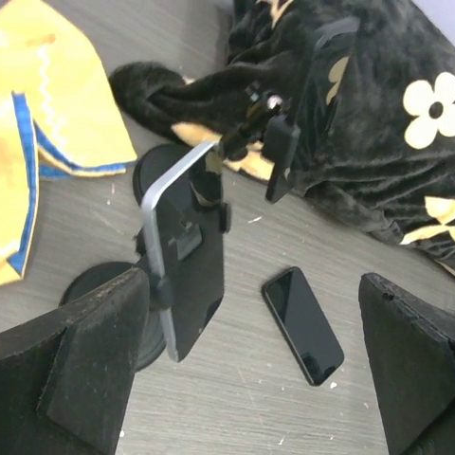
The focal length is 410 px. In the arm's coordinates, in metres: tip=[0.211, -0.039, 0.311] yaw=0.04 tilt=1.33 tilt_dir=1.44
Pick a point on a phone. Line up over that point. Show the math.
Phone: pixel (288, 296)
Spot straight below the gripper: (74, 356)
Error right in the picture ~ 0.247 m
Error up in the picture ~ 0.090 m
Picture right, in the arm's axes = (cos(yaw), sin(yaw)) = (cos(0.04), sin(0.04)) = (0.999, 0.040)
Picture up, in the arm's axes = (-sin(yaw), cos(yaw)) = (-0.040, 0.999)
Move = error right * picture right + error up * picture up = 0.247 * (0.999, 0.040) + 0.090 * (-0.040, 0.999) = (0.243, 0.100) m
Goal = tip + move = (0.211, -0.039) + (0.243, 0.100) = (0.454, 0.061) m
Length of the move = sqrt(0.243**2 + 0.100**2) = 0.263 m
Lined up before moving (within 0.02 m)? 0.263 >= 0.02, so no
